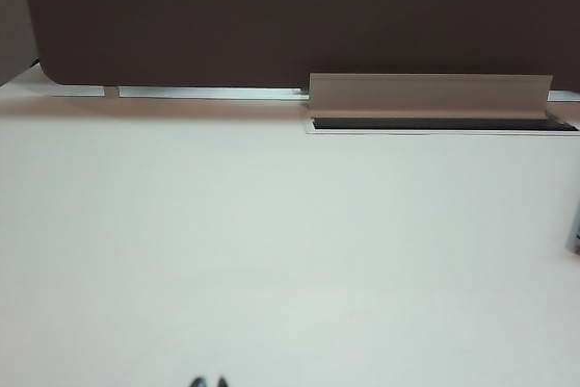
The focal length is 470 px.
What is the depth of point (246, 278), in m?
0.373
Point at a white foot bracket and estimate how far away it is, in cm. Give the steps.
Location: (428, 97)
Endpoints: (308, 101), (547, 103)
Apparent span = √((547 − 308)² + (103 − 101)²) = 239 px
Actual span ≈ 37.6 cm
Distance from the camera = focal length × actual span ÷ apparent span = 470 × 37.6 ÷ 239 = 73.9 cm
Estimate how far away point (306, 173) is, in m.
0.545
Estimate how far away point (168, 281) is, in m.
0.368
